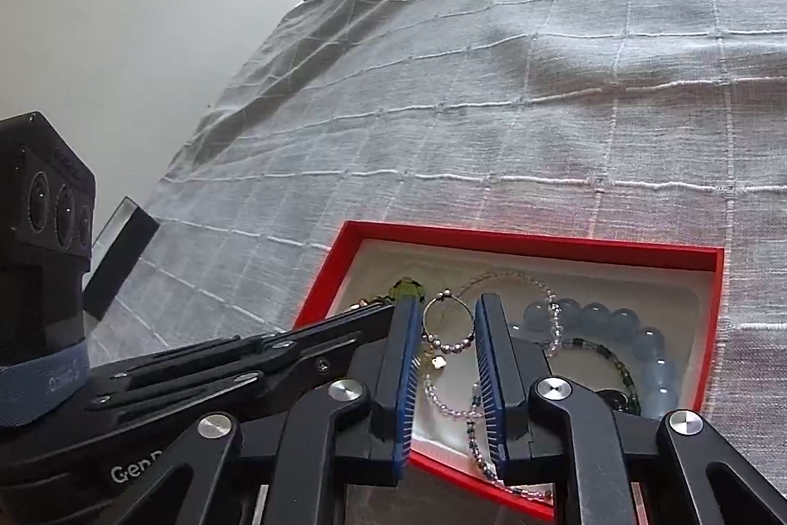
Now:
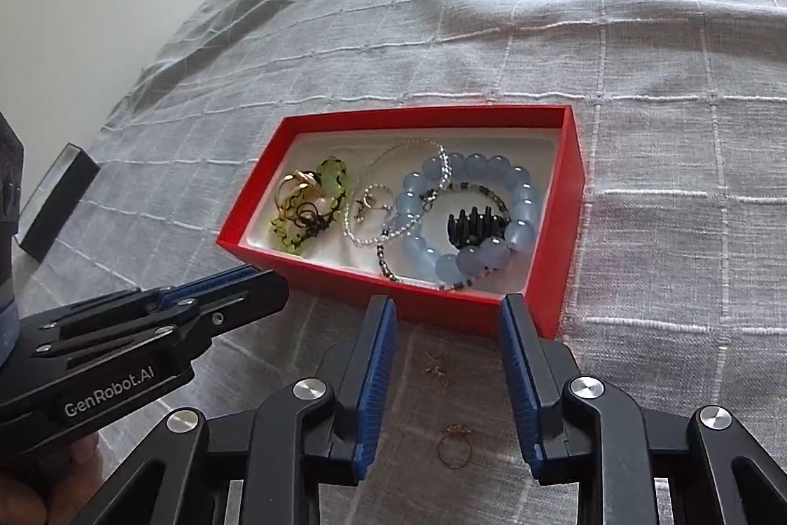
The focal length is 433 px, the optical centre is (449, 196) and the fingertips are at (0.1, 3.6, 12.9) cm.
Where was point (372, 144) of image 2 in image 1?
[458, 265]
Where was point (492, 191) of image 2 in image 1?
[615, 354]
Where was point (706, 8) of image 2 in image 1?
out of view
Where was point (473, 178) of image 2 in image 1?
[590, 334]
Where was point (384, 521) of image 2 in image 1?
out of view
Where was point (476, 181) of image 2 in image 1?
[594, 339]
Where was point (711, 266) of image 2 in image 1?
out of view
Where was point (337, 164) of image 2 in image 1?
[413, 288]
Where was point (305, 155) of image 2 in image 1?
[375, 268]
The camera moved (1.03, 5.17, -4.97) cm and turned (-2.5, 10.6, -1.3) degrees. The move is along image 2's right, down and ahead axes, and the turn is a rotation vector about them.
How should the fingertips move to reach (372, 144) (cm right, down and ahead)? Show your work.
Match in image 1: (458, 265)
Lens distortion: small
Without the rotation = (458, 265) rotated by (2.5, -10.6, 1.3) degrees = (376, 246)
Disparity in y = 246 - 144 = 102 px
Pixels from centre = 246 - 196 = 50 px
Depth = (focal length * move down - pixels from centre * move ahead) / disparity = (433 * 5.17 - 50 * (-4.97)) / 102 = (2238.61 - (-248.5)) / 102 = 2487.11 / 102 = 24.4 cm
Right of the camera = (x - centre x) * depth / focal length = (372 - 449) * 24.4 / 433 = -4.3 cm
Down from the camera = (y - centre y) * depth / focal length = (144 - 196) * 24.4 / 433 = -2.9 cm
Offset = (right, down, depth) - fingertips = (-4.3, -2.9, 24.4) - (0.1, 3.6, 12.9) = (-4.4, -6.5, 11.5) cm
Between the fingers? no
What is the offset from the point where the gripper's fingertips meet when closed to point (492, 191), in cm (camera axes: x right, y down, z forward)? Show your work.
Match in image 1: (615, 354)
Lens distortion: too large to triangulate
Depth ≈ 18.8 cm
Right of the camera = (x - centre x) * depth / focal length = (492 - 449) * 18.8 / 433 = 1.9 cm
Down from the camera = (y - centre y) * depth / focal length = (191 - 196) * 18.8 / 433 = -0.2 cm
Offset = (right, down, depth) - fingertips = (1.9, -0.2, 18.8) - (0.1, 3.6, 12.9) = (1.8, -3.8, 5.9) cm
Between the fingers? no
